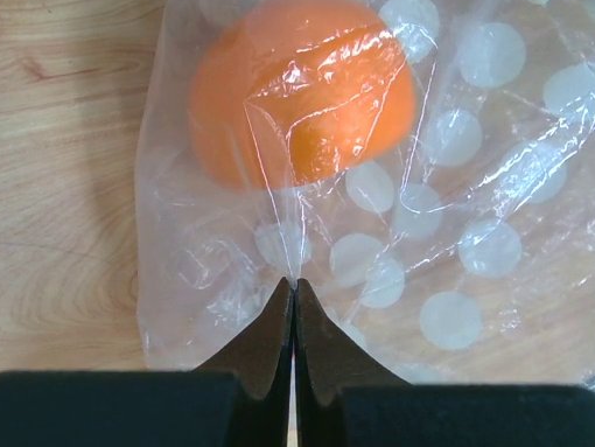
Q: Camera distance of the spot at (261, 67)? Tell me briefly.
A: About 0.132 m from the camera.
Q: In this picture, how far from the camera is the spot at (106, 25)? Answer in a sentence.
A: It's about 0.173 m away.
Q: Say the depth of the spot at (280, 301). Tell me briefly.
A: Roughly 0.119 m from the viewpoint.
